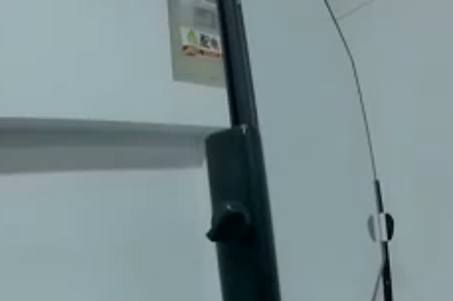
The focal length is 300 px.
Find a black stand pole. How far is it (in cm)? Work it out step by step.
Pixel: (240, 230)
Opposite edges: (210, 189), (265, 182)
Apparent span = √((265 - 210)² + (189 - 182)²) = 55 px
Real span ≈ 2.7 cm
Depth = focal length · real span / apparent span = 300 · 2.7 / 55 = 14.7 cm
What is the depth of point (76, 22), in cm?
98.9
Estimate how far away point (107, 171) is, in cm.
114.5
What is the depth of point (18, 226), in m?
0.918
